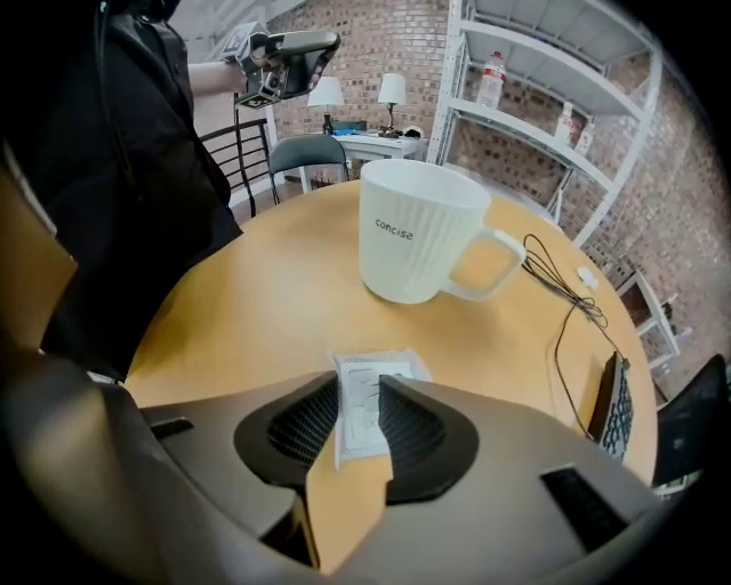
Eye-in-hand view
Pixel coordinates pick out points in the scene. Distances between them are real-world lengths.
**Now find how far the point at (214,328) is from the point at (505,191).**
58.5 inches

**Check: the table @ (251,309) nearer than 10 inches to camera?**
yes

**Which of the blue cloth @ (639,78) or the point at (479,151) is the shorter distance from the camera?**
not visible

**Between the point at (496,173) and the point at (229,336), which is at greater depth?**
the point at (496,173)

